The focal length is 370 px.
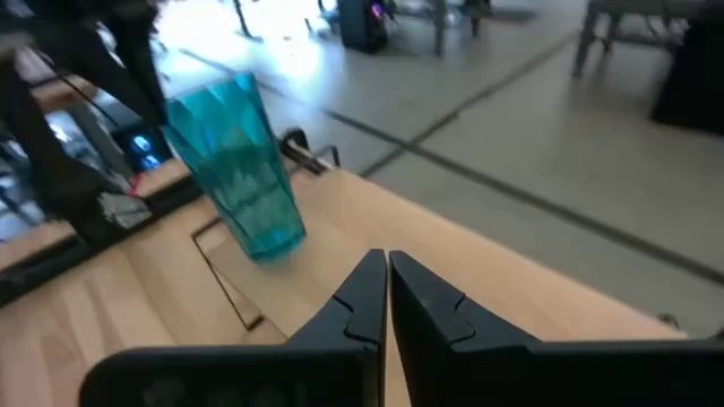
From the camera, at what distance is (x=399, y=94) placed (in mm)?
2915

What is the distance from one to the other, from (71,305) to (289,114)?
96.74 inches

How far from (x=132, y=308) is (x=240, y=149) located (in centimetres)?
39.1

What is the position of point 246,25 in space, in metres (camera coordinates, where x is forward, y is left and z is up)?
(4.312, 1.353, 2.080)

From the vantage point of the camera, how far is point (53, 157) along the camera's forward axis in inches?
20.46

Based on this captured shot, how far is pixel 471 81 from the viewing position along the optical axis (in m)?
2.923

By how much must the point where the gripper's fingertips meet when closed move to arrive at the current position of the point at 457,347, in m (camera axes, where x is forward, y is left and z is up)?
(-0.050, -0.005, -0.005)

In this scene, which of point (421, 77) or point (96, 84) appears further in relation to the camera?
point (421, 77)

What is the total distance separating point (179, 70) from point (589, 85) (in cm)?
380.1

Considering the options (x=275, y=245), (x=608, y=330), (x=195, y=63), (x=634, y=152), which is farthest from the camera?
(x=195, y=63)

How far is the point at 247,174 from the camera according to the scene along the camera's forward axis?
31.5 centimetres

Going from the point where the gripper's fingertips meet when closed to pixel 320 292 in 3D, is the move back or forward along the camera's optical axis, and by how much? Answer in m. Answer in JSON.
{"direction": "forward", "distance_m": 0.234}

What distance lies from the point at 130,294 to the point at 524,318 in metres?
0.553

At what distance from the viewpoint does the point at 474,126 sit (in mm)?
2445

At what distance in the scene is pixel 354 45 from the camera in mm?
3627

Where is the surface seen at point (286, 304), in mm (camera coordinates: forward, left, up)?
(337, 68, -94)

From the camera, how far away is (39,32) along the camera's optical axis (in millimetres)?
228

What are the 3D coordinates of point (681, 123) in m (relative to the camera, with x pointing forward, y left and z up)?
(2.175, -1.912, 0.467)

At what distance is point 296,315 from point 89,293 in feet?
1.454

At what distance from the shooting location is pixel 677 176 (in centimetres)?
186.3

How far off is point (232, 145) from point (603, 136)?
2.482 meters

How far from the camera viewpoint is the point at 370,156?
2.304 m

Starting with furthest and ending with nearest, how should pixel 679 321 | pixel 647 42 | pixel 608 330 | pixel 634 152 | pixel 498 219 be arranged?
pixel 647 42, pixel 634 152, pixel 498 219, pixel 679 321, pixel 608 330

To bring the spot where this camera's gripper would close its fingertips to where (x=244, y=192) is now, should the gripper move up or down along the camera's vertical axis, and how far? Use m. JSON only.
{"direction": "up", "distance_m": 0.027}

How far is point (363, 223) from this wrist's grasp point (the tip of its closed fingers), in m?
0.293

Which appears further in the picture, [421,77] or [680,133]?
[421,77]

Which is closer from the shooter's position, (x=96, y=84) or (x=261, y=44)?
(x=96, y=84)
